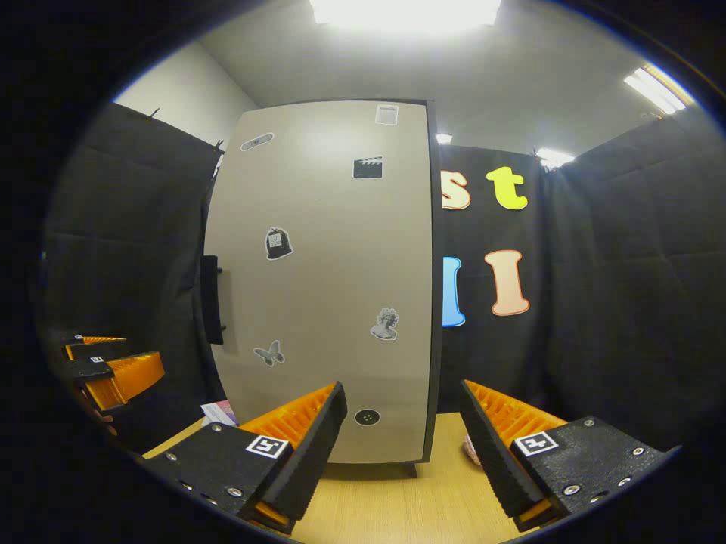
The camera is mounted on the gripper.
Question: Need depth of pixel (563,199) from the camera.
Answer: 76.5 cm

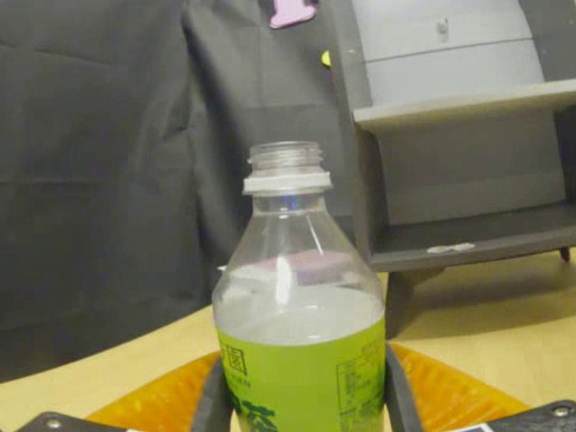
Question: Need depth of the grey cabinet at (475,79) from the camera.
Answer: 66.0 cm

